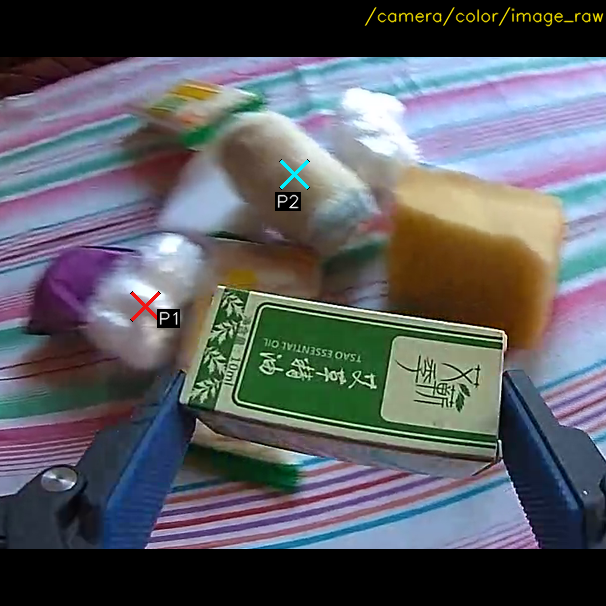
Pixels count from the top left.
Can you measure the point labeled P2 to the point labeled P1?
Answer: 8.6 cm
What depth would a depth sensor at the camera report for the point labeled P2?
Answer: 21.7 cm
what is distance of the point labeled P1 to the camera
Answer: 20.8 cm
